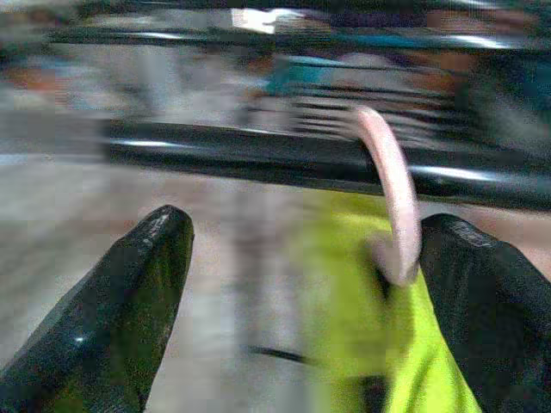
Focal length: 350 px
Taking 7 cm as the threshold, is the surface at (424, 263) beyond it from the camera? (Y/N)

Y

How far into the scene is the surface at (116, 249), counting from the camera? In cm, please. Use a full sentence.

From the lens, the surface at (116, 249) is about 7.3 cm away.

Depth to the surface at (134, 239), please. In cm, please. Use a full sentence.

From where the picture was taken, the surface at (134, 239) is about 7.5 cm away.

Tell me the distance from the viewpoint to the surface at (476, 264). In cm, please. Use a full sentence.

The estimated depth of the surface at (476, 264) from the camera is 7.1 cm.

